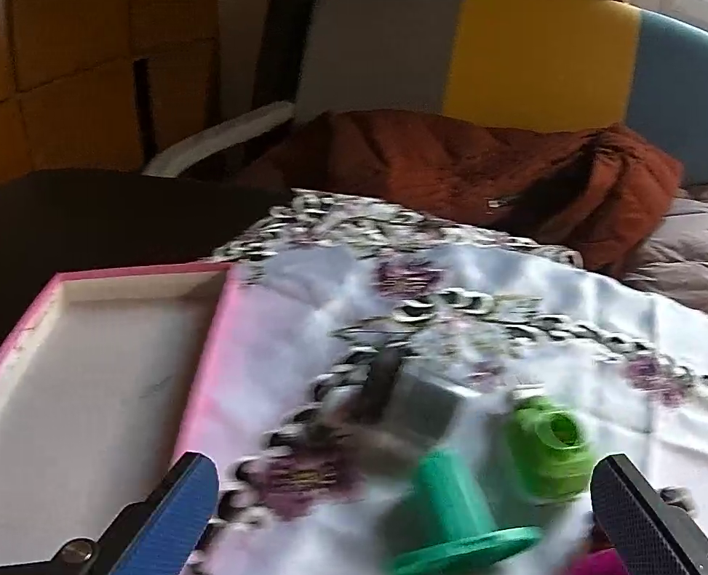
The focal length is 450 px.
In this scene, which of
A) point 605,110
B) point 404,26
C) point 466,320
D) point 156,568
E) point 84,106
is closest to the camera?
point 156,568

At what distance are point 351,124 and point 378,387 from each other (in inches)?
27.22

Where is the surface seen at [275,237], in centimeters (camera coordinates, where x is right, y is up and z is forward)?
(-8.0, 5.1, 44.9)

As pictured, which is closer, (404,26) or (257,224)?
(257,224)

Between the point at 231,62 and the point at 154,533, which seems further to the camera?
the point at 231,62

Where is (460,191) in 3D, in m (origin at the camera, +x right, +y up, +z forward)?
(0.156, 0.146, 0.648)

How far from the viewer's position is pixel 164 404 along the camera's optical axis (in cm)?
27.1

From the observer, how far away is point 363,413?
0.245m

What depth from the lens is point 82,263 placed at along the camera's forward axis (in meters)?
0.430

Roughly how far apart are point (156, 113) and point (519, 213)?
1.119 m

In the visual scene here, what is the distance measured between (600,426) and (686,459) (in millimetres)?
74

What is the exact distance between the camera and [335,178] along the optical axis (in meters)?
0.718

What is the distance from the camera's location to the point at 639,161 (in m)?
0.577

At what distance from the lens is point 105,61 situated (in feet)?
3.177

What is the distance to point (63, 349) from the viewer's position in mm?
314

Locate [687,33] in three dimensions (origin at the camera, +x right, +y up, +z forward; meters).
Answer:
(0.665, 0.558, 0.626)

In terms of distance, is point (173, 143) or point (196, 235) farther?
point (173, 143)

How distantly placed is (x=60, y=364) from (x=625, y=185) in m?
0.713

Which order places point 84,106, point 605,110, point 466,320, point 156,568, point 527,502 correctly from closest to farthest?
point 156,568
point 527,502
point 466,320
point 605,110
point 84,106

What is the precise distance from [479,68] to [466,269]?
2.077 feet

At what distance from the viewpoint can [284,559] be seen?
0.191 m

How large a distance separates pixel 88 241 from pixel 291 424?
0.376m

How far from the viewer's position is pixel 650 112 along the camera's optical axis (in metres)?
0.708
